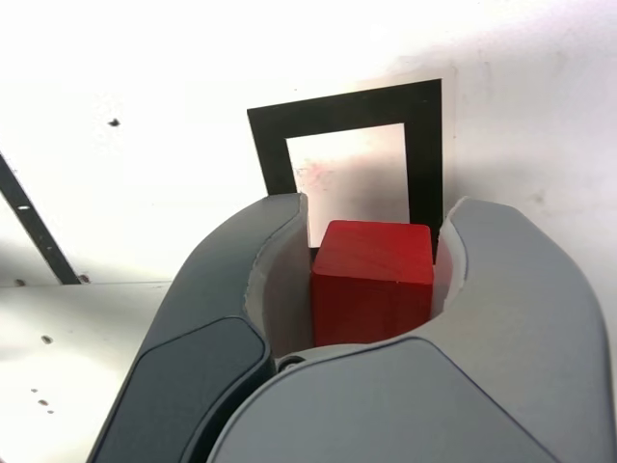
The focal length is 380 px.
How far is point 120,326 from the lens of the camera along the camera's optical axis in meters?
0.310

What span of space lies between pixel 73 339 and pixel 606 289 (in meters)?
0.402

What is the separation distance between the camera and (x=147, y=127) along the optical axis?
212mm

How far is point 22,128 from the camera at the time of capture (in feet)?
0.743

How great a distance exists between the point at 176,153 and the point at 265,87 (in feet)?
0.221

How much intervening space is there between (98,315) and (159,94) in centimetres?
20.1

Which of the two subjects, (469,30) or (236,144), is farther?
(236,144)

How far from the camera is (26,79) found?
0.210m

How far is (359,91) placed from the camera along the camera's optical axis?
0.600 ft

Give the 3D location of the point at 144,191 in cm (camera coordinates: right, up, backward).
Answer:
(-10.1, 2.5, -23.5)

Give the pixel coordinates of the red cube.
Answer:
(371,280)

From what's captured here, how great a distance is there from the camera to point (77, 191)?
244 millimetres

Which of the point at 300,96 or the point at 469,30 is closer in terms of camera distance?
the point at 469,30

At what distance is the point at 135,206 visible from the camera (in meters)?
0.243

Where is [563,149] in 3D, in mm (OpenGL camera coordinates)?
(125, 40, -180)

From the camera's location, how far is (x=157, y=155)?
22.0cm

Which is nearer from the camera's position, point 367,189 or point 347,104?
point 347,104

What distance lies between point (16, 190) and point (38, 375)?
224 millimetres
